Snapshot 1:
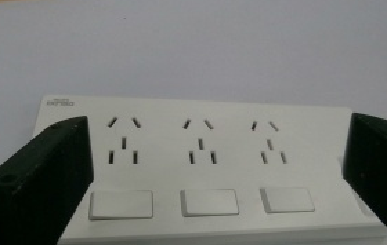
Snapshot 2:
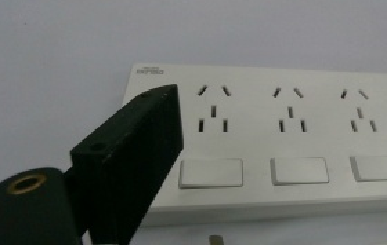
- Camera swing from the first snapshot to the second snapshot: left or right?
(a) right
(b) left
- (b) left
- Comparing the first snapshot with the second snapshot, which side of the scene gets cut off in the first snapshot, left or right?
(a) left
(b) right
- (a) left
